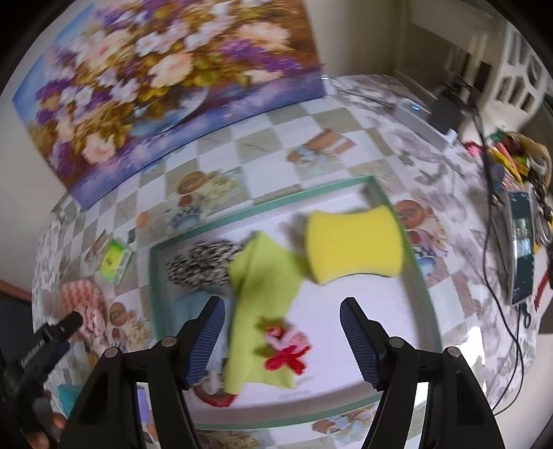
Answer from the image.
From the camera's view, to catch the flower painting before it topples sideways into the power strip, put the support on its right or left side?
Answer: right
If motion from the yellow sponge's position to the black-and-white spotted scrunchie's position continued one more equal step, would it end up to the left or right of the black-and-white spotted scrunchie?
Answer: left
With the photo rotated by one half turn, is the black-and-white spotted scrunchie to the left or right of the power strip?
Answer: right
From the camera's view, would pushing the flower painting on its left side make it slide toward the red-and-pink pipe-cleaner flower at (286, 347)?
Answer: yes
